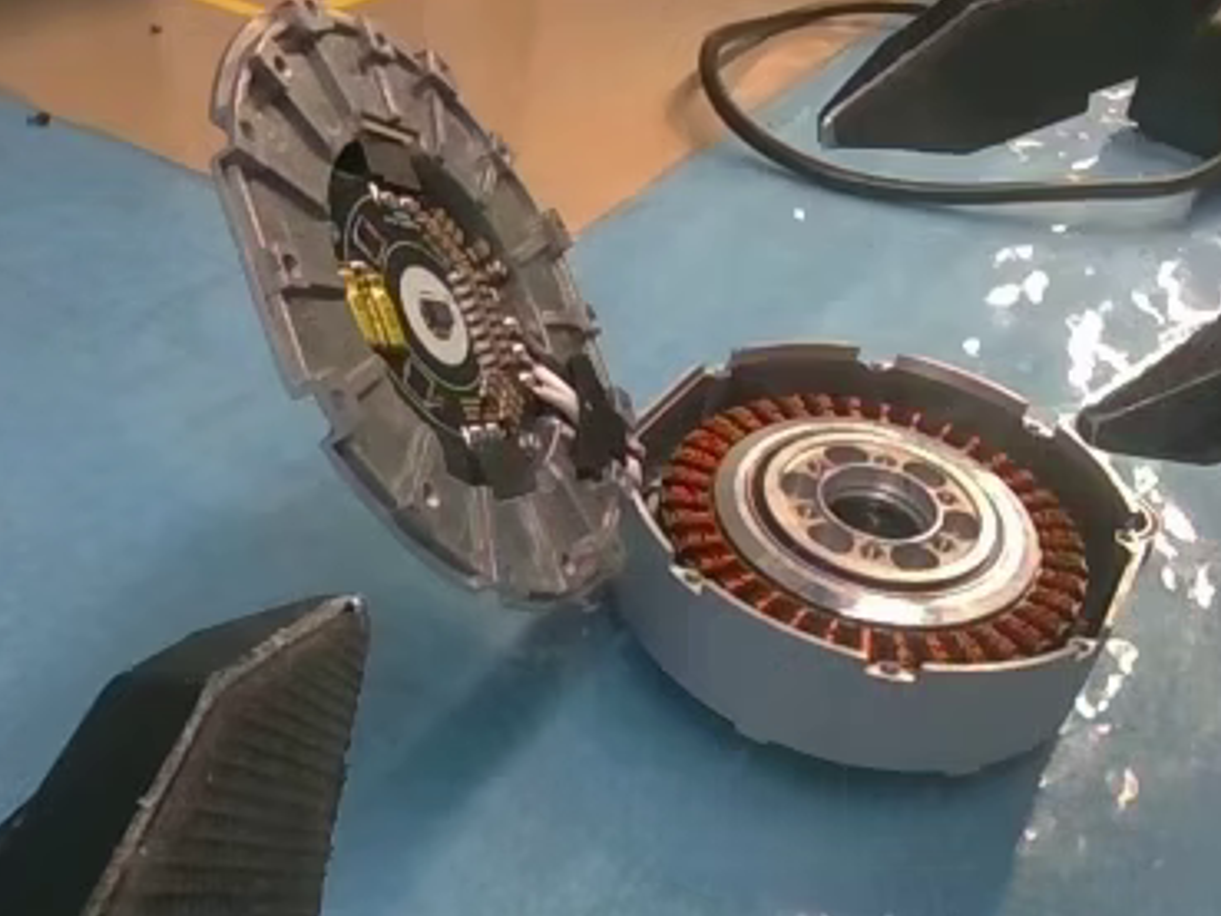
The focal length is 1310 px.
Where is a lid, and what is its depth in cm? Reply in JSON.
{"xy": [421, 312], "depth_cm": 19.4}
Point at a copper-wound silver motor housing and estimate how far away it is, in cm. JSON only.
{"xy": [871, 527], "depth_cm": 23.8}
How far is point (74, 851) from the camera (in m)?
0.065
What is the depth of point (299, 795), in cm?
8.9
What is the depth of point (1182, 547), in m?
0.282
